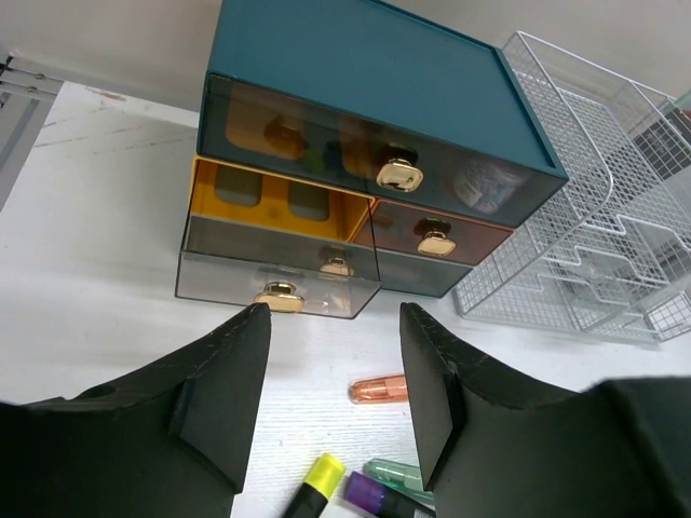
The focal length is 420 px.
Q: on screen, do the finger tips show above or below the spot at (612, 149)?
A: In the image, the finger tips are below the spot at (612, 149).
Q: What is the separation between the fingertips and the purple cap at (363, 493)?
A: I estimate 0.296 metres.
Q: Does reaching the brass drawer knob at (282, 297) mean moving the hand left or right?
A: Left, that's it.
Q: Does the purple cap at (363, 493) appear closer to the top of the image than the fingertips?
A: No.
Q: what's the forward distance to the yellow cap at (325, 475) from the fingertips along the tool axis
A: Close to 0.008 metres.
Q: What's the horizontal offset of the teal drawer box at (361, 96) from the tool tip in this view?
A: About 0.017 metres right.
